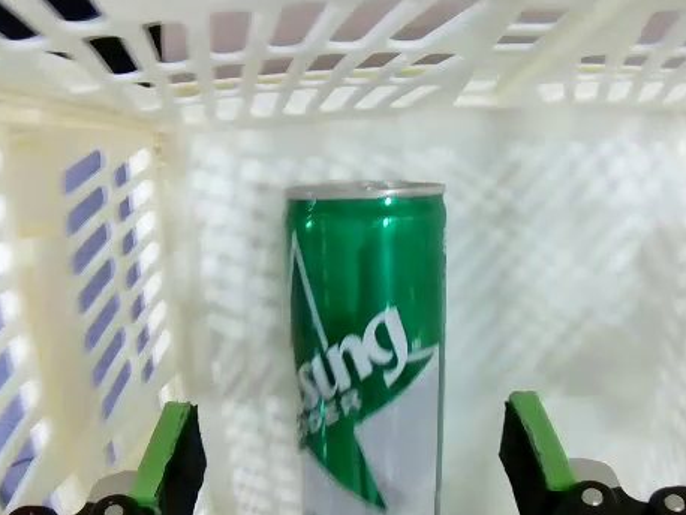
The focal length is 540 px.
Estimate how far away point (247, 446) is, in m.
0.22
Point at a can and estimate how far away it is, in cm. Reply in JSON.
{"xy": [364, 240], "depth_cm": 15.1}
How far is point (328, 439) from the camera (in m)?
0.17
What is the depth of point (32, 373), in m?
0.12
